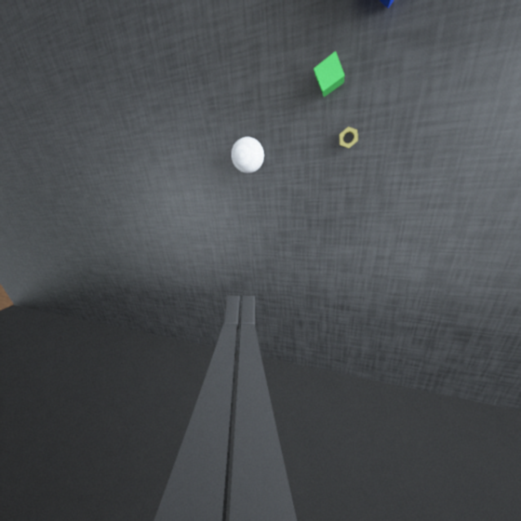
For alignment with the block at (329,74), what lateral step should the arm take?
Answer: Right: 87 mm.
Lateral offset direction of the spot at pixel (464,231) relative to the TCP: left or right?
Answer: Right.
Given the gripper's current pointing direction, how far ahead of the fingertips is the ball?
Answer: About 206 mm.
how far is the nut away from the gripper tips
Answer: About 241 mm.
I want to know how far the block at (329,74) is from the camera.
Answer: About 225 mm.
